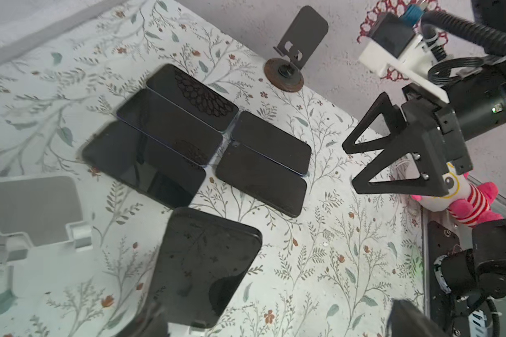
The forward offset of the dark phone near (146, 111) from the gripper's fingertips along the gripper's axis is 0.34 metres.
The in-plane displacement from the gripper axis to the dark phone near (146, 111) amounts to 0.20 metres to the left and 0.04 metres down.
